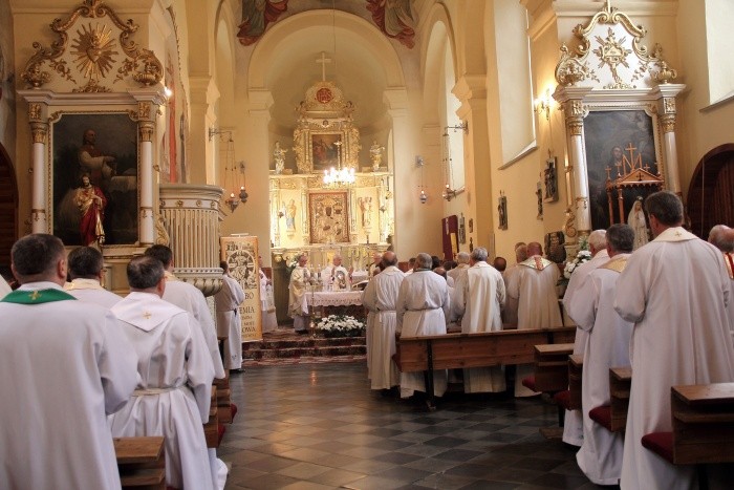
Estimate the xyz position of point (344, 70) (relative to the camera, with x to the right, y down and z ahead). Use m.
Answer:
(-0.71, -5.52, 21.95)

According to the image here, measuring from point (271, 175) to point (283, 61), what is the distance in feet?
11.1

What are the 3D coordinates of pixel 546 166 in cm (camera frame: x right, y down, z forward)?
(265, -116, 1019)

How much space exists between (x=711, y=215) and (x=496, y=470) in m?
5.51

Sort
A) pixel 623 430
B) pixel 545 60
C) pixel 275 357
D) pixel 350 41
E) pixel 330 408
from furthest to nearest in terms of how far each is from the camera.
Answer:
pixel 350 41 > pixel 275 357 > pixel 545 60 > pixel 330 408 > pixel 623 430

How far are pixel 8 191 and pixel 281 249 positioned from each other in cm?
1131

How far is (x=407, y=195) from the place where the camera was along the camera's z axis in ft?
63.3

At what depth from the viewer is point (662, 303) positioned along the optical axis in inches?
150

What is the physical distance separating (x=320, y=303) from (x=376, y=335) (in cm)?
586

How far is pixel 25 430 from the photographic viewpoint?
2590mm

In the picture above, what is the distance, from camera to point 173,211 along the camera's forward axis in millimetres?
8758

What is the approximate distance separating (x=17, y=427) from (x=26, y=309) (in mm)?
442

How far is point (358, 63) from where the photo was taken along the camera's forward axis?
69.9 feet

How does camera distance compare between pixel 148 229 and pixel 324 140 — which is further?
pixel 324 140

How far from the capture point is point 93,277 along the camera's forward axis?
150 inches

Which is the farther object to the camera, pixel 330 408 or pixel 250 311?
pixel 250 311

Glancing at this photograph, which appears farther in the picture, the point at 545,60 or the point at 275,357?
the point at 275,357

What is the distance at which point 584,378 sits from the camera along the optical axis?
4973 millimetres

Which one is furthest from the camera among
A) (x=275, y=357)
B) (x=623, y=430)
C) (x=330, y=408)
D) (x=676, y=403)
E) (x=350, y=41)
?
(x=350, y=41)

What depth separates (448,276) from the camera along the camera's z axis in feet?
34.8

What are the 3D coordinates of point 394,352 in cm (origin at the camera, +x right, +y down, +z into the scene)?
(36, 137, 889)

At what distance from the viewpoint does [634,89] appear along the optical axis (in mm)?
9250

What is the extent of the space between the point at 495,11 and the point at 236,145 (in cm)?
834
